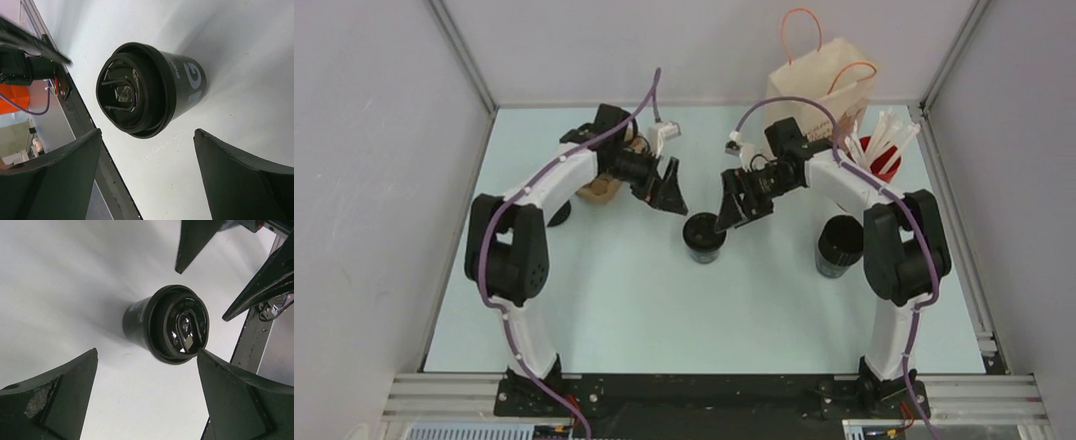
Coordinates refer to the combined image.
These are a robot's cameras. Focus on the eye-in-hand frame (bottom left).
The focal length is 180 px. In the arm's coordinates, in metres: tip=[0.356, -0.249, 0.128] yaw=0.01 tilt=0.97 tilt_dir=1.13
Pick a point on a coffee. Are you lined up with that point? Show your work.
Coffee: at (170, 325)
Going straight down, the gripper lands at: (100, 341)
Offset right in the image ≈ 0.037 m
Offset up in the image ≈ 0.023 m
Image right, in the arm's axes = (cos(yaw), sin(yaw)) = (cos(0.01), sin(0.01)) = (1.000, 0.010)
Image up, in the arm's axes = (-sin(yaw), cos(yaw)) = (-0.010, 1.000)
Move = offset right · image right + offset up · image up = 0.037 · (1.000, 0.010) + 0.023 · (-0.010, 1.000) = (0.037, 0.023) m
Goal = tip + move = (0.356, -0.249) + (0.037, 0.023) = (0.393, -0.226) m
Length of the move = √(0.037² + 0.023²) = 0.044 m
Lined up (within 0.02 m)? 0.044 ≥ 0.02, so no
